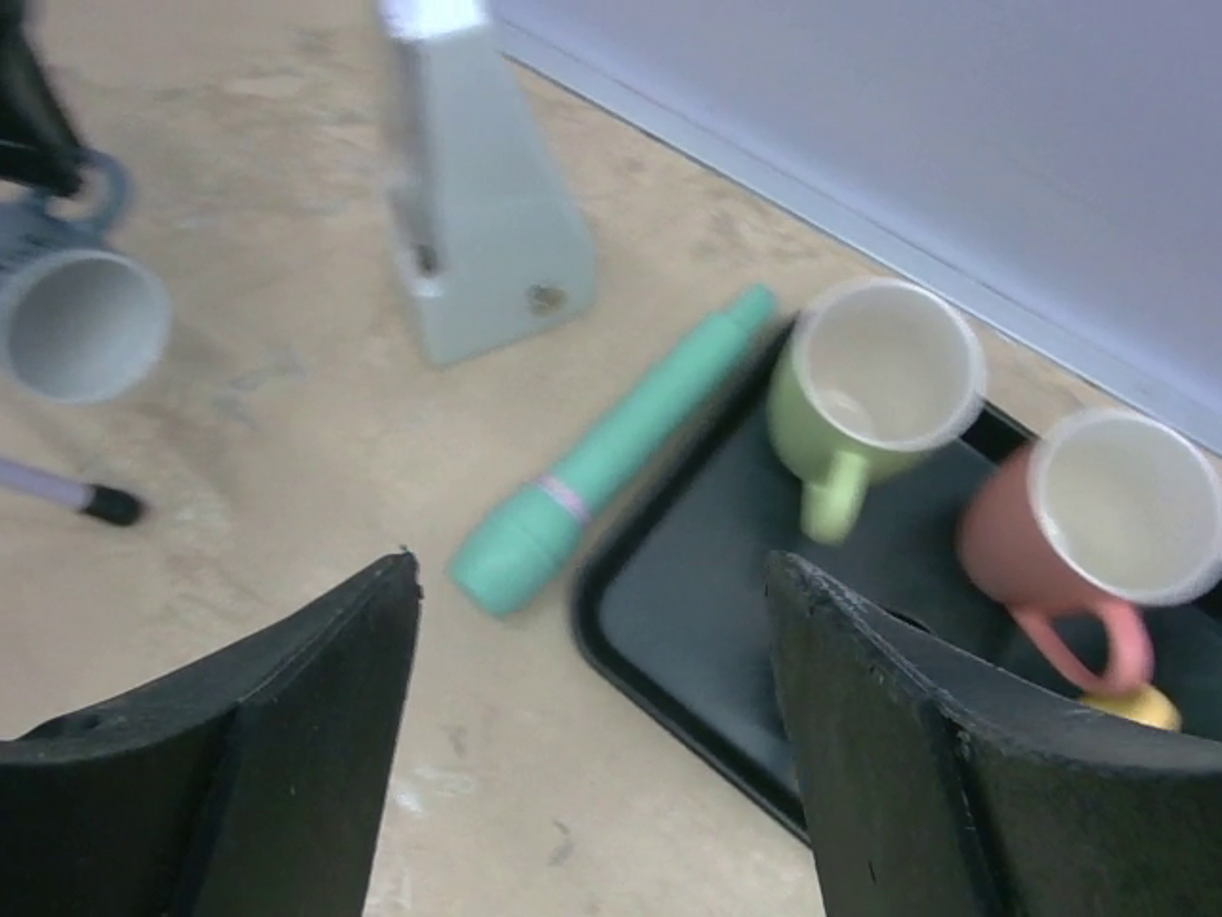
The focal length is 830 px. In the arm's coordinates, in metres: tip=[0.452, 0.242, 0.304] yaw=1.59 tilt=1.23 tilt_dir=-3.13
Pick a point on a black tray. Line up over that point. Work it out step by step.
Black tray: at (671, 619)
Spot straight below the gripper: (578, 754)
Offset right in the image ≈ 0.047 m
Offset up in the image ≈ 0.064 m
Image right, in the arm's axes = (cos(yaw), sin(yaw)) = (cos(1.59), sin(1.59)) = (-0.019, 1.000)
Image up, in the arm's axes = (-sin(yaw), cos(yaw)) = (-1.000, -0.019)
Move = offset right × image right + offset up × image up = 0.047 × (-0.019, 1.000) + 0.064 × (-1.000, -0.019) = (-0.065, 0.046) m
Goal = tip + move = (0.452, 0.242) + (-0.065, 0.046) = (0.387, 0.288) m
Distance to move = √((-0.065)² + 0.046²) = 0.080 m
Lined up before moving (within 0.02 m)? 0.080 ≥ 0.02, so no
